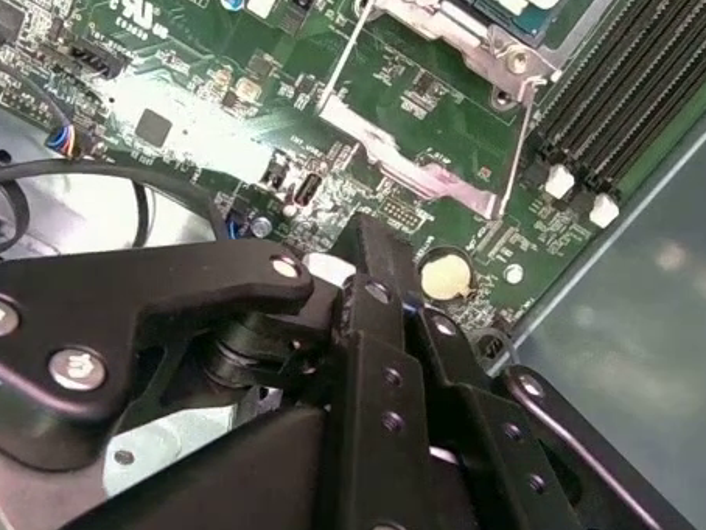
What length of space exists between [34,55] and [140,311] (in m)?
0.172

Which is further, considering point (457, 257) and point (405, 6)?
point (457, 257)

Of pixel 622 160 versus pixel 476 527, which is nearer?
pixel 476 527

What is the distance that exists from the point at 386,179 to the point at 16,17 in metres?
0.140

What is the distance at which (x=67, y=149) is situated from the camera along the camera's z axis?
0.680 ft

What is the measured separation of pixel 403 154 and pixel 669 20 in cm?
9.6

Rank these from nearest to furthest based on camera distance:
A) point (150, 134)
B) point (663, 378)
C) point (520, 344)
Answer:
point (663, 378), point (150, 134), point (520, 344)

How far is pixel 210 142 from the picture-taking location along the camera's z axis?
22.6 centimetres

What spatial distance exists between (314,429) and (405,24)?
16.4 centimetres

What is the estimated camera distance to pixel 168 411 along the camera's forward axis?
0.333ft

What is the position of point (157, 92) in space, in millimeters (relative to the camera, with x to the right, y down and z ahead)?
(-69, -61, 218)

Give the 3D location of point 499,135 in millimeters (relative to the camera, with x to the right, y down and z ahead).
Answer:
(53, -47, 226)

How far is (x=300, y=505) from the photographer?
0.070m

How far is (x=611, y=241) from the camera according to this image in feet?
0.777

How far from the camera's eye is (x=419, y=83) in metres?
0.217

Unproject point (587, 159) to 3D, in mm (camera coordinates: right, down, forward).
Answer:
(84, -38, 225)

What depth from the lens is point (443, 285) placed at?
24.6 centimetres

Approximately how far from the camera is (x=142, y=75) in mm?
215

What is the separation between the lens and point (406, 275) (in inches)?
5.76

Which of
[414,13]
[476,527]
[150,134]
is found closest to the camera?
[476,527]

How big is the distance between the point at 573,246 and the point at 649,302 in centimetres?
4.8
